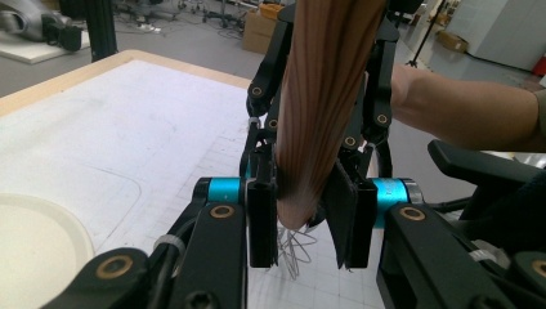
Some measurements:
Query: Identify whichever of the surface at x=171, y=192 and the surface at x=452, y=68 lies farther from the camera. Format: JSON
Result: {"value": "surface at x=452, y=68"}
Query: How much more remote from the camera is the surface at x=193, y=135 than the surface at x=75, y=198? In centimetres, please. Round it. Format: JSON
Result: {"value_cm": 13}
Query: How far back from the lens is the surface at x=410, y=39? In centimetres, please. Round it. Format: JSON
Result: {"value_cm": 498}
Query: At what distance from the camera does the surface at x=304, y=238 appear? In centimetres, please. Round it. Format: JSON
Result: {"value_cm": 30}
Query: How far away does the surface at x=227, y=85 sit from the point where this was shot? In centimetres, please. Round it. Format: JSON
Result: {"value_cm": 59}
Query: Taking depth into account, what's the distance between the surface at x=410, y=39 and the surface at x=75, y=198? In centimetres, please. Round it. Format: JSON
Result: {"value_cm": 579}
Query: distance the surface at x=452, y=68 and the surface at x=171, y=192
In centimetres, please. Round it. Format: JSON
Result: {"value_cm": 493}
